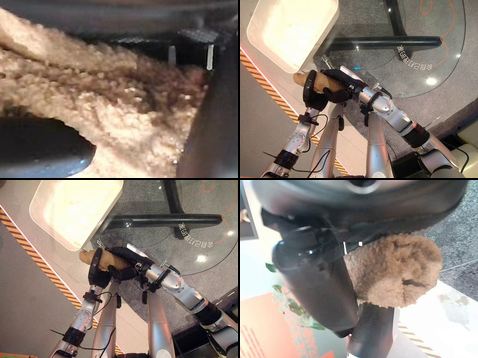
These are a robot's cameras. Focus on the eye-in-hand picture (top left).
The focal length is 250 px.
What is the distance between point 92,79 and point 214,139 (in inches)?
1.77

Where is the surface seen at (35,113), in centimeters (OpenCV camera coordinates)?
(-2.5, 0.8, 8.3)

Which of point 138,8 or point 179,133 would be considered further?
point 179,133

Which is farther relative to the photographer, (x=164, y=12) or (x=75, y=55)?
(x=75, y=55)

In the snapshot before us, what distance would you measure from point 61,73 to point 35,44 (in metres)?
0.012

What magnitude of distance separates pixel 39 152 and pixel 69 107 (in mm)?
16

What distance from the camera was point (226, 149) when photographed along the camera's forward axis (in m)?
0.054

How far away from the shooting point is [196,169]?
64 millimetres

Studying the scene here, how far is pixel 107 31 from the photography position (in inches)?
2.74

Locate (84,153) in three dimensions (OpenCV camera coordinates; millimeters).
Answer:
(-11, 21, 80)

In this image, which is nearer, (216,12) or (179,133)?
(216,12)

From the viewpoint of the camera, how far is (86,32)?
0.235 ft

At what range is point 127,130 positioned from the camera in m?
0.080

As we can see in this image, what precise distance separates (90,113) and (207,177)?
0.041 metres

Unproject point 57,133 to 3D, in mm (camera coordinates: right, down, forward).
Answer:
(-18, 14, 79)

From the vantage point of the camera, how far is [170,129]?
0.079 metres

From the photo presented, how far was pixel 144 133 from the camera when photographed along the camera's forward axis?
0.080m

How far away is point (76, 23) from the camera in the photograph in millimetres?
66

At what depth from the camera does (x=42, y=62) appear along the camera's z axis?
0.296 ft
